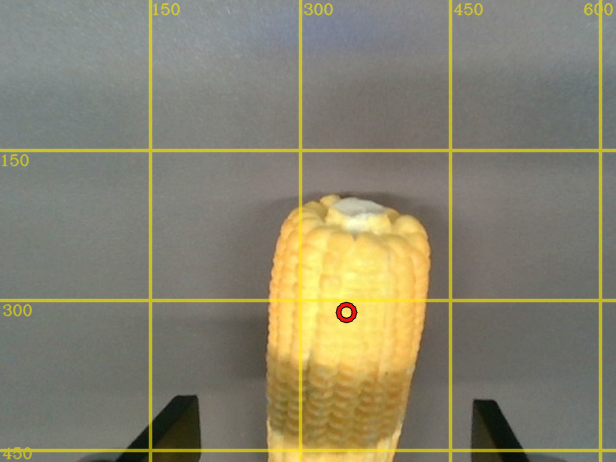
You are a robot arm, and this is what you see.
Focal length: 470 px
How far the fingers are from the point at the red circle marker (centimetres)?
Roughly 5.0 centimeters.

